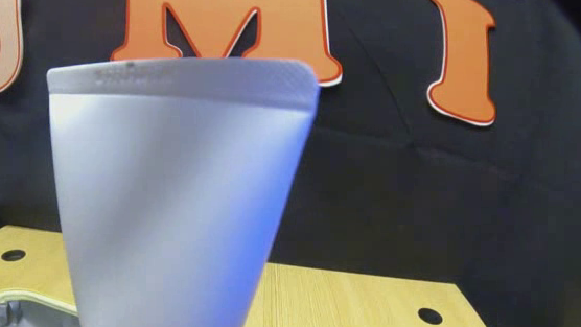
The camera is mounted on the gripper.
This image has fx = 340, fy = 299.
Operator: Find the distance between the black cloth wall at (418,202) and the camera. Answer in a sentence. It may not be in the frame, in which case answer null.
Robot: The black cloth wall at (418,202) appears at a camera distance of 0.613 meters.
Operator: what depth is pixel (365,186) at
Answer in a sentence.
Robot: The depth of pixel (365,186) is 0.598 meters.
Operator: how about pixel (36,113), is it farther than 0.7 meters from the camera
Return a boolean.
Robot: false
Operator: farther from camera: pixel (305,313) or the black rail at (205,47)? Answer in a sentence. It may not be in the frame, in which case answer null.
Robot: null
